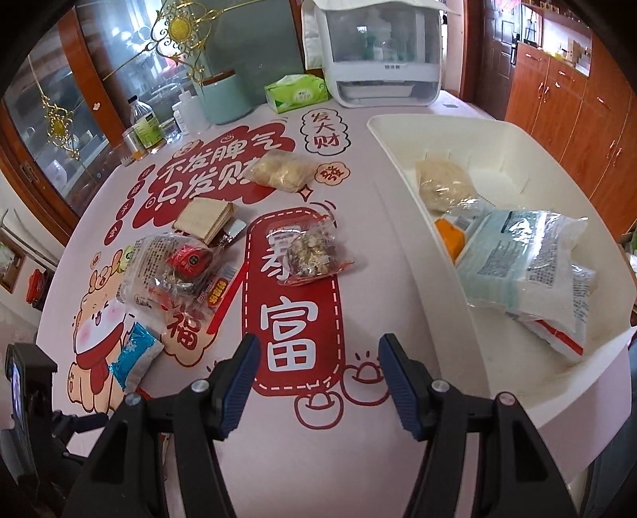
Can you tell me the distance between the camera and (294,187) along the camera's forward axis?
284 millimetres

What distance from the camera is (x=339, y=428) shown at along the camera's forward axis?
15.7cm

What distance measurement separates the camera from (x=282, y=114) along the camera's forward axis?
447 millimetres

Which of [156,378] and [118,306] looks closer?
[156,378]

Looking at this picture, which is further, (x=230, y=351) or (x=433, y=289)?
(x=230, y=351)

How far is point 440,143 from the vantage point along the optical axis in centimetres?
24.4

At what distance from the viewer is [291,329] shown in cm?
20.4

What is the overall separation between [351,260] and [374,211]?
0.226 ft

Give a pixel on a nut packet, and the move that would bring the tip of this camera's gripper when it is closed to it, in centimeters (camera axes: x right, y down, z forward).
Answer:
[315, 255], offset (-0.5, -5.2, 7.3)

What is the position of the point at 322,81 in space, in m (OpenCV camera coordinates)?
(0.008, -0.430, 0.418)

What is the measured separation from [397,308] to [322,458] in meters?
0.14

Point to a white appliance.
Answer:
(378, 52)

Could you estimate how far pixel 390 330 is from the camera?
0.19 metres

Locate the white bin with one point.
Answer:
[530,399]

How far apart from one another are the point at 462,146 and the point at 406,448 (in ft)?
1.11

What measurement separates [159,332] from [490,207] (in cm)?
39.9

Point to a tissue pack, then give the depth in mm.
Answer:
(297, 92), 417 mm

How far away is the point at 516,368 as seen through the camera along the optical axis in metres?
0.15

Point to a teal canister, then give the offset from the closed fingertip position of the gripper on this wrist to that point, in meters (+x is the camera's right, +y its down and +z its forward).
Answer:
(225, 98), offset (-0.216, -0.441, 0.292)

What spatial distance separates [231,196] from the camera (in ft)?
1.02

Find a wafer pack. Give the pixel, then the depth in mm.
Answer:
(207, 219), 251 mm

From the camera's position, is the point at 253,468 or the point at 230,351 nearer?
the point at 253,468

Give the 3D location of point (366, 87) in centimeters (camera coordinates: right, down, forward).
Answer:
(9.5, -37.3, 37.3)
